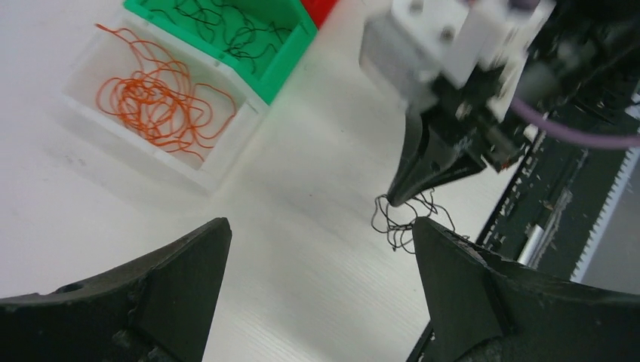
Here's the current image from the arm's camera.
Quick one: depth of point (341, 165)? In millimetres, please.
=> 410 mm.
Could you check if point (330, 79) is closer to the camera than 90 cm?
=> Yes.
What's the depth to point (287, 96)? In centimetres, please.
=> 42.3 cm.
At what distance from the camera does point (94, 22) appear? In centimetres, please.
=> 42.5 cm.
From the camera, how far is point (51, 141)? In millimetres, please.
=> 388 mm.
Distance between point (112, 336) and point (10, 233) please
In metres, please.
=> 0.432 m.
